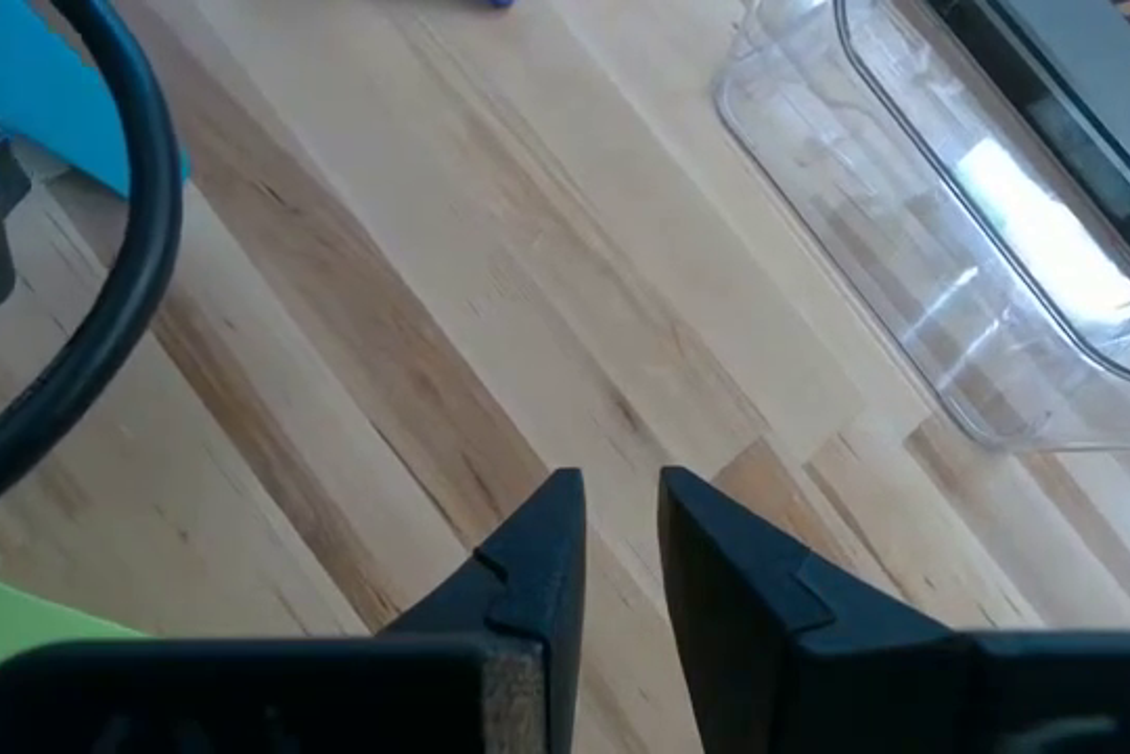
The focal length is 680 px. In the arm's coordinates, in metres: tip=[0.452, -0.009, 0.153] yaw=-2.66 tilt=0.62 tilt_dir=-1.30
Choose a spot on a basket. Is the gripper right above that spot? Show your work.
Basket: pixel (967, 250)
Going straight down, the gripper lands at: (524, 526)
Error right in the image ≈ 0.218 m
Error up in the image ≈ 0.135 m
Image right, in the arm's axes = (cos(yaw), sin(yaw)) = (cos(-2.66), sin(-2.66)) = (-0.886, -0.463)
Image up, in the arm's axes = (-sin(yaw), cos(yaw)) = (0.463, -0.886)
Move = error right × image right + error up × image up = 0.218 × (-0.886, -0.463) + 0.135 × (0.463, -0.886) = (-0.131, -0.221) m
Target = tip + move = (0.452, -0.009) + (-0.131, -0.221) = (0.321, -0.230) m
Length of the move = √((-0.131)² + (-0.221)²) = 0.257 m
Lined up (within 0.02 m)? 0.257 ≥ 0.02, so no
